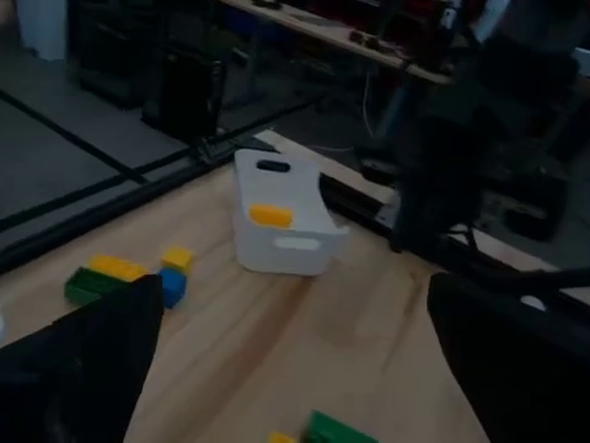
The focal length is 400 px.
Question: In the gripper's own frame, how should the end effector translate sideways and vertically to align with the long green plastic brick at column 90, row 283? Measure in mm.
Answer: 193 to the left / 144 down

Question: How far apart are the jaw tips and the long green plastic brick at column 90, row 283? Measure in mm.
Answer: 364

